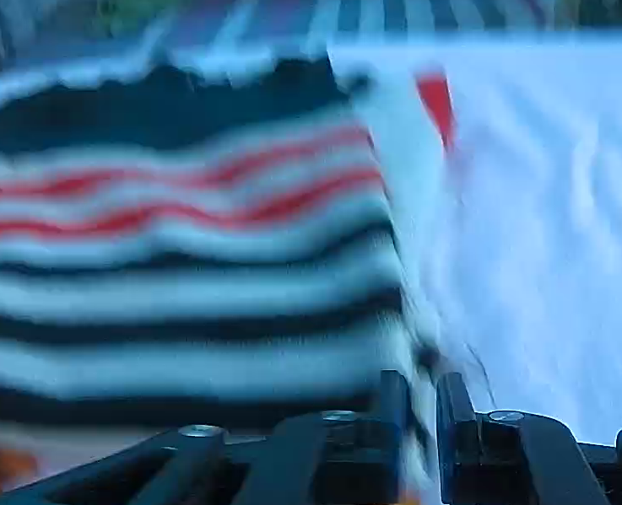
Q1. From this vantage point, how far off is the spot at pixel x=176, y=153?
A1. 33.9 centimeters

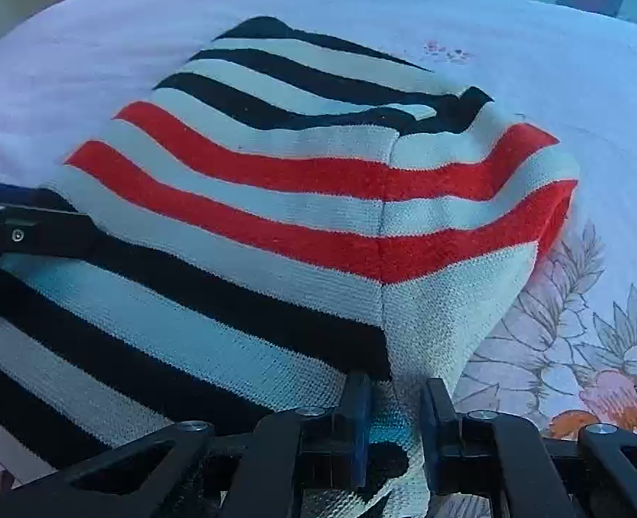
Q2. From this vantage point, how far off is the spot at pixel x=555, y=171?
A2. 20.5 centimeters

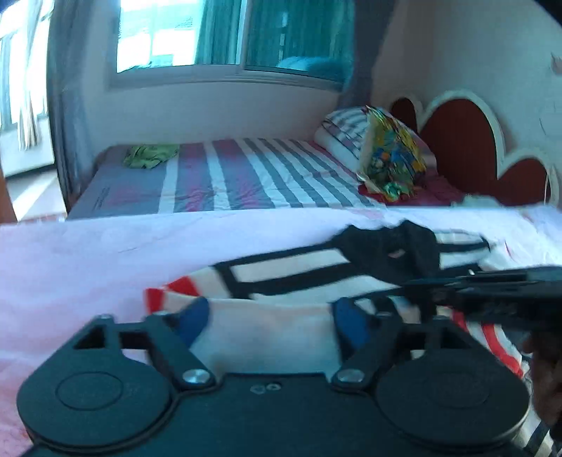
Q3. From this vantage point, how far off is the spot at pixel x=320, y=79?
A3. 150.1 centimeters

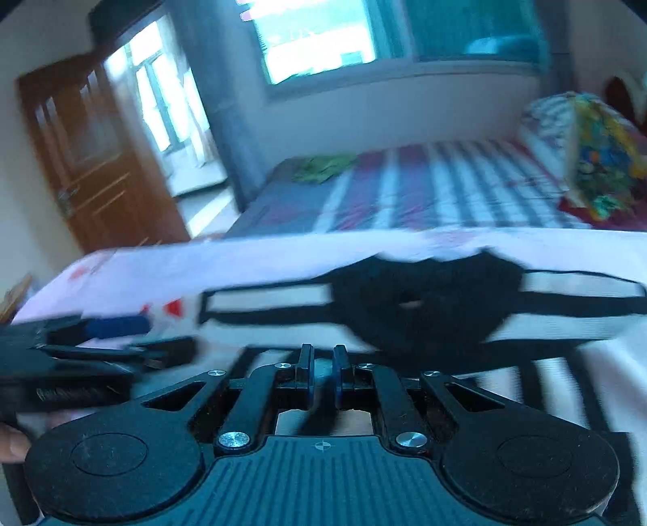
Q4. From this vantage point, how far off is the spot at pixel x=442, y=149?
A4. 126.6 centimeters

